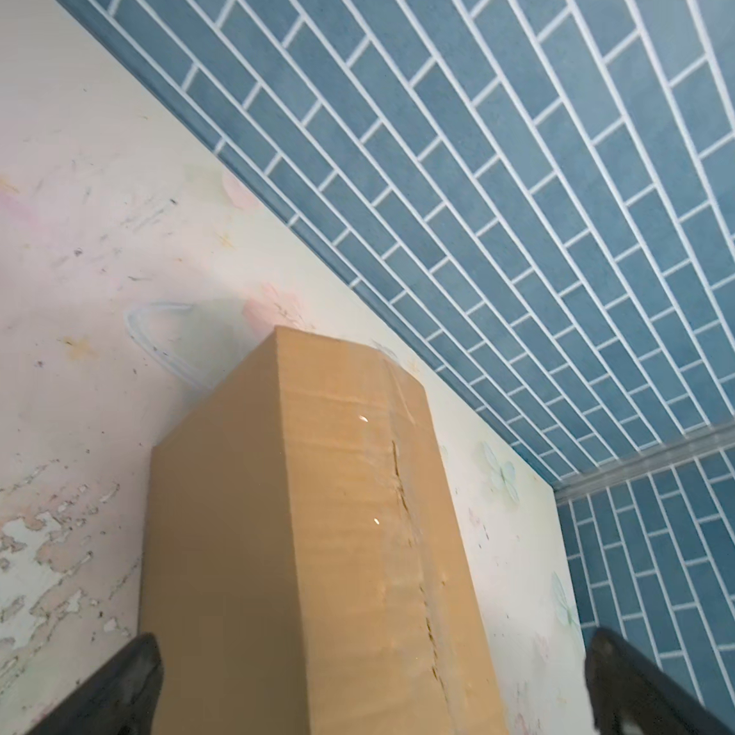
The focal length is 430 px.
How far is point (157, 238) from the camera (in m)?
0.42
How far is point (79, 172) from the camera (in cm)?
38.6
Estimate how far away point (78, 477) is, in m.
0.29
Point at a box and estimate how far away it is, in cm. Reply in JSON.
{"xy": [312, 614], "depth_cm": 17.1}
